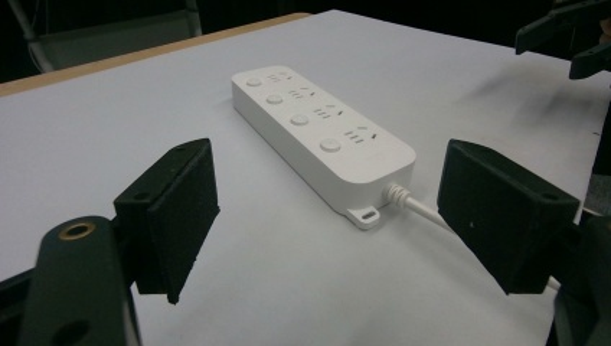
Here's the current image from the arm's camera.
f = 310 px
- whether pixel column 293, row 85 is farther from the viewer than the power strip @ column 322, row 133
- yep
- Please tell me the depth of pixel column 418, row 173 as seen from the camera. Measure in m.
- ~0.256 m
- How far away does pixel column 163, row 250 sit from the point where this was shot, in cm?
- ~7.5 cm
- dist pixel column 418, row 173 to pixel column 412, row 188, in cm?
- ~2.0 cm
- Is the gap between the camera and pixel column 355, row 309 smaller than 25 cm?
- yep
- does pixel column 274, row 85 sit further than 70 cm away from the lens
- nope
